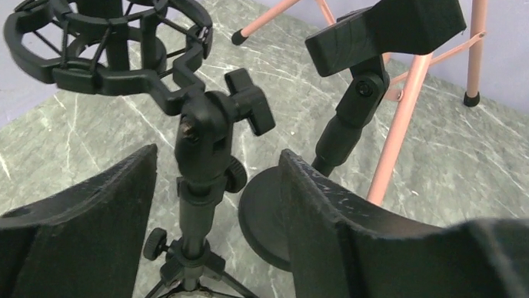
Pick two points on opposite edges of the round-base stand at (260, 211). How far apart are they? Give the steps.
Physical size ≈ 8.4 cm
Opposite edges: (256, 174), (266, 261)
Size in the image = √((266 − 256)² + (261 − 174)²) = 88 px
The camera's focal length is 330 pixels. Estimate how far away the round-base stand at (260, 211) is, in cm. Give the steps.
Depth = focal length × physical size / size in the image = 330 × 8.4 / 88 = 31.5 cm
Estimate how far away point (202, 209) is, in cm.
15.9
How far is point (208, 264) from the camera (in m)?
0.21
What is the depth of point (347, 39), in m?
0.19
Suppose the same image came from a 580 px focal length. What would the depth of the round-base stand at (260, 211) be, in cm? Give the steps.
Depth = focal length × physical size / size in the image = 580 × 8.4 / 88 = 55.4 cm
